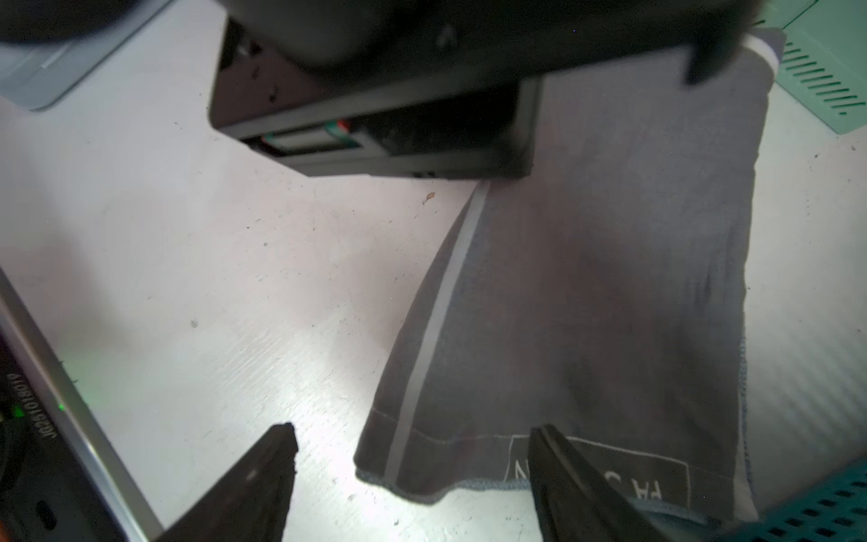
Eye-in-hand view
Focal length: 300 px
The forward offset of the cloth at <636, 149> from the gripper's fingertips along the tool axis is 154 millimeters.
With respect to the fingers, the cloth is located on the right.
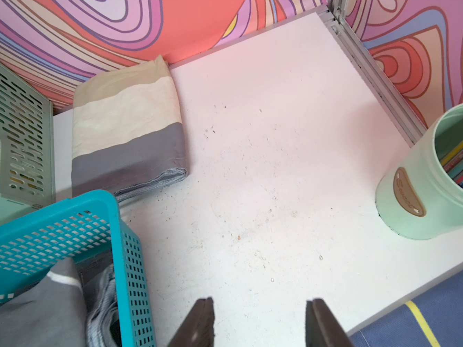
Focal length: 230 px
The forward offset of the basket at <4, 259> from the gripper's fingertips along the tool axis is 182 millimeters.
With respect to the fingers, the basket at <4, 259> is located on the left.
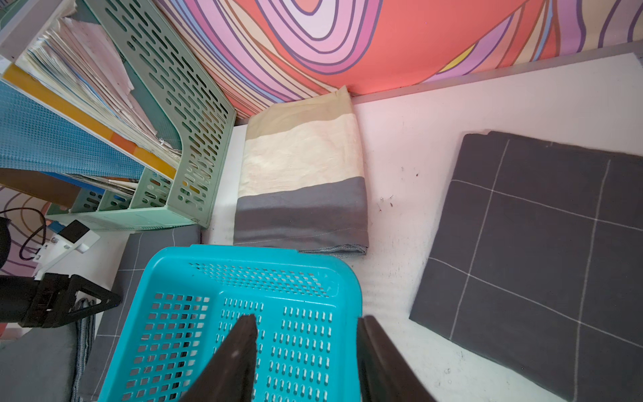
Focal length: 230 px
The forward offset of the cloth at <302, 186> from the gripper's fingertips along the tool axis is 273 millimeters.
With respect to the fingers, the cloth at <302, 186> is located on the left.
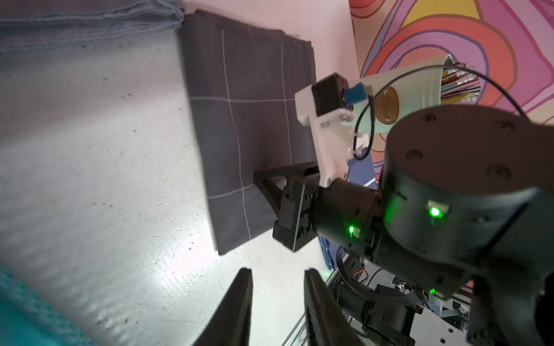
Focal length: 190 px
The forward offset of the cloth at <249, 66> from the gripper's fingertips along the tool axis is 209 millimeters.
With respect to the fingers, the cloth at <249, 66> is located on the left.
